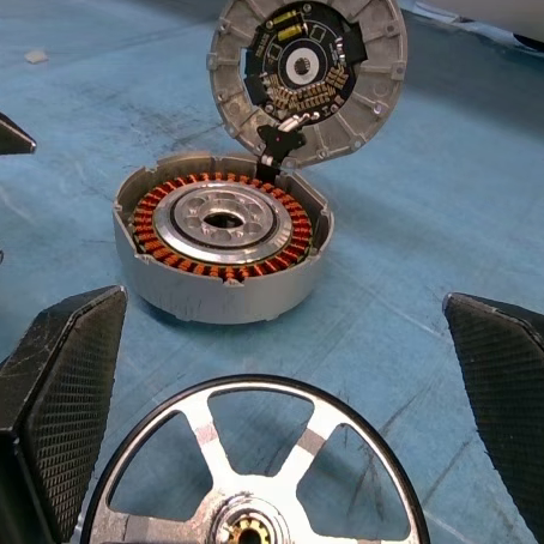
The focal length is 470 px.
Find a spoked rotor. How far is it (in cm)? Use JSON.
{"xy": [257, 483], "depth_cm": 11.8}
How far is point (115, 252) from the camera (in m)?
0.23
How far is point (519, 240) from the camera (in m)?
0.26
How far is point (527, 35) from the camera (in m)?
0.52
